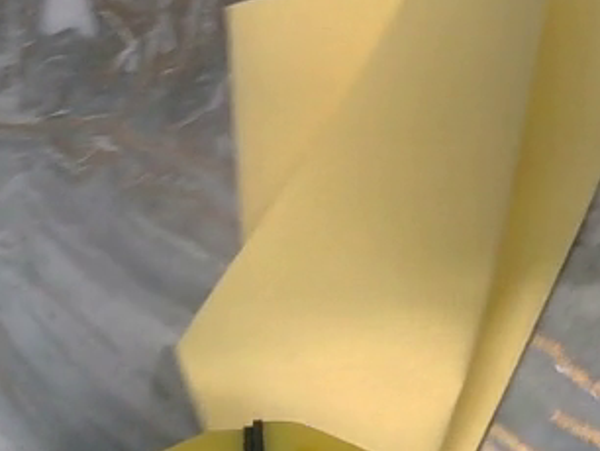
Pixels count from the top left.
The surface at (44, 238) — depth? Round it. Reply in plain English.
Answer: From where the picture was taken, the surface at (44, 238) is about 0.20 metres away.
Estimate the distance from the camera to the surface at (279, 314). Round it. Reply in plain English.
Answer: Looking through the camera, the surface at (279, 314) is about 0.15 metres away.
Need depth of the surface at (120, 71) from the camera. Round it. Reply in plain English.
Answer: The depth of the surface at (120, 71) is 0.18 metres.
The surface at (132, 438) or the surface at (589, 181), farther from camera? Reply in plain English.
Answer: Seen from the camera, of the surface at (132, 438) and the surface at (589, 181) the further one is the surface at (132, 438).
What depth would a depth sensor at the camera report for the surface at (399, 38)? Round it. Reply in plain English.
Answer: In camera coordinates, the surface at (399, 38) has a depth of 0.13 metres.
